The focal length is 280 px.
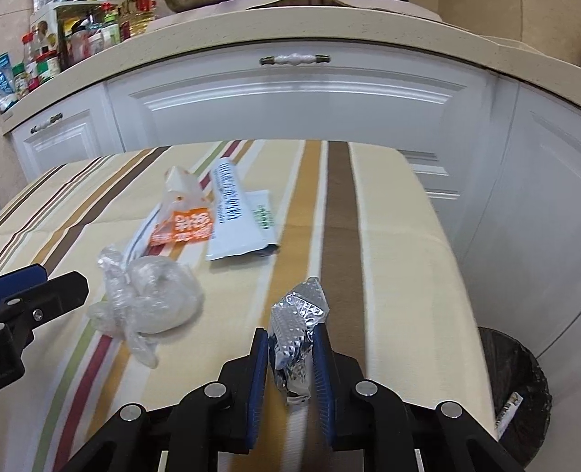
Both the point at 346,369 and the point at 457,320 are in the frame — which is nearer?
the point at 346,369

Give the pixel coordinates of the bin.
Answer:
(528, 399)

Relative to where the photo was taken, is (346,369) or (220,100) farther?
(220,100)

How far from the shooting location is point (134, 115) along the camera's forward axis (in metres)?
0.49

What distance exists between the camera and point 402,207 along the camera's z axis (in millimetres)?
248

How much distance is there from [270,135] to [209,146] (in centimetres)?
15.7

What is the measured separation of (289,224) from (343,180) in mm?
94

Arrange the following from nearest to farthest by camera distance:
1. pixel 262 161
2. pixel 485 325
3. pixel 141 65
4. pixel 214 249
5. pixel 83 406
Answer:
pixel 83 406, pixel 214 249, pixel 262 161, pixel 141 65, pixel 485 325

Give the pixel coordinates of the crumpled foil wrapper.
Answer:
[296, 339]

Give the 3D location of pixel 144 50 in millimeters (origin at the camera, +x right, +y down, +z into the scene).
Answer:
(-265, -355, 385)

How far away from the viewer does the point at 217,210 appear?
0.704ft

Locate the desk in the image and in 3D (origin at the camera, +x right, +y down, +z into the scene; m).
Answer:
[400,252], at (0.083, 0.011, 0.201)

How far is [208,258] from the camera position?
0.19m

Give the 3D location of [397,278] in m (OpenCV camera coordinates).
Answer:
(0.073, 0.028, 0.180)

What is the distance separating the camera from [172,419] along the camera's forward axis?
6.3 cm

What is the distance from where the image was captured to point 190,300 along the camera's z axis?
0.494 ft

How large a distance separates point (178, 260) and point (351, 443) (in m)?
0.18

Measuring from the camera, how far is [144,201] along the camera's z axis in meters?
0.28

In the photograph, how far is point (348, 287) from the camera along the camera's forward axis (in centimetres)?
17.6

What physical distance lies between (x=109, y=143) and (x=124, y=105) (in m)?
0.10
